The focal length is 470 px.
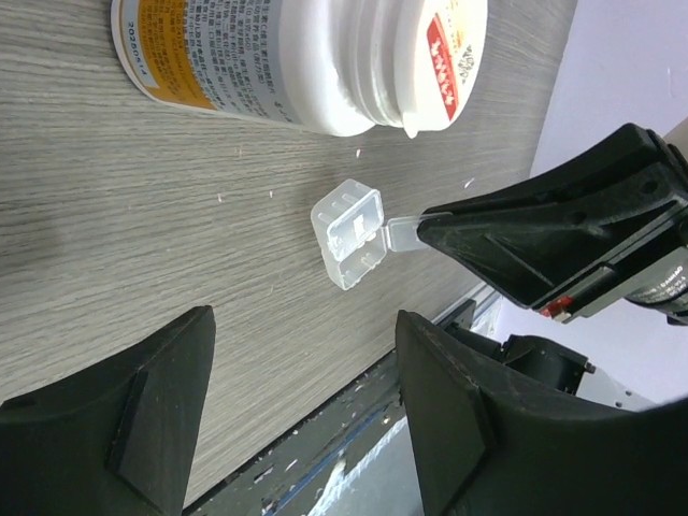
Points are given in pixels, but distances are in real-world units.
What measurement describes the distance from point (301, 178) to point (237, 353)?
101 mm

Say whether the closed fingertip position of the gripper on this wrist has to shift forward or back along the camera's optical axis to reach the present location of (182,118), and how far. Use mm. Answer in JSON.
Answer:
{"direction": "forward", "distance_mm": 27}

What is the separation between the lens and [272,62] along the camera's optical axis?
0.365 ft

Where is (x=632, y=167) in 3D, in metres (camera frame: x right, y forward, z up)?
(0.147, 0.246, 0.046)

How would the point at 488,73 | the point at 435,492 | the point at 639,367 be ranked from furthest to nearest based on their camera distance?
the point at 639,367 > the point at 488,73 > the point at 435,492

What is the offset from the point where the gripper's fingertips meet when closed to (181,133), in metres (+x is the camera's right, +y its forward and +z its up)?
(-0.050, 0.029, 0.067)

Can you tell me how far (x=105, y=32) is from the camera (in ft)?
0.466

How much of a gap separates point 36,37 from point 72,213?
0.054 m

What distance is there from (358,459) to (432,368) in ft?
1.275

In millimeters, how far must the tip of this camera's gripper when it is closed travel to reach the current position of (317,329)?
169

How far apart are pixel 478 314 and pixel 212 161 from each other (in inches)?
22.77

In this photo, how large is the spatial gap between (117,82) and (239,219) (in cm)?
8.5

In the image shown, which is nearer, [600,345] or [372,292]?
[372,292]

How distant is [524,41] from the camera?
0.510 m

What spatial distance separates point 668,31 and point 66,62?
741 mm

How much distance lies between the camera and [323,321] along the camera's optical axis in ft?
1.045

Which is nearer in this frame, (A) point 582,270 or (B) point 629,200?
(B) point 629,200

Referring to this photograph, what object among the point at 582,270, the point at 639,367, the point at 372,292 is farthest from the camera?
the point at 639,367

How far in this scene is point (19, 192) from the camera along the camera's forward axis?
13.4 centimetres

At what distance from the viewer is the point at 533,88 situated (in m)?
0.602

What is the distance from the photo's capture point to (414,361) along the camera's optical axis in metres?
0.124

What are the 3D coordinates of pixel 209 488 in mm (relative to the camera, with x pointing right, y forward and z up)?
(-79, 264, -135)

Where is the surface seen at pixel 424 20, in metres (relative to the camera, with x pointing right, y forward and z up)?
(0.016, 0.097, 0.049)

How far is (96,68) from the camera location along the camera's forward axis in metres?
0.142

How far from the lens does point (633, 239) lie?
23.6cm

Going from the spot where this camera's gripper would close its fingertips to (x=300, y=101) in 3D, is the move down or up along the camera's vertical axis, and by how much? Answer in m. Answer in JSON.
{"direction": "up", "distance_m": 0.058}

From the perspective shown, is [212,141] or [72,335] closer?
[72,335]
